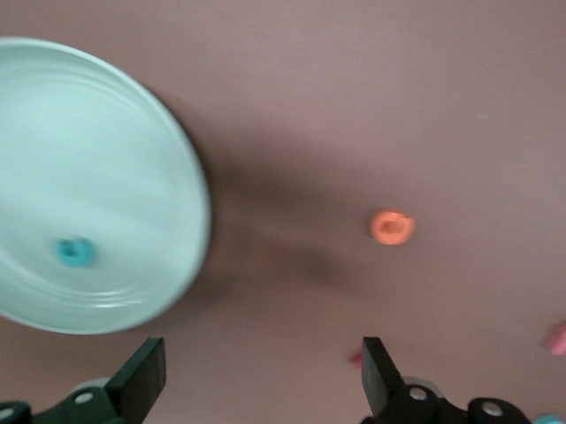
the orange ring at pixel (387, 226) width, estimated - 3.5 cm
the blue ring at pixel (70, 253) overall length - 3.0 cm
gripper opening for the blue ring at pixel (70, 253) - 2.1 cm
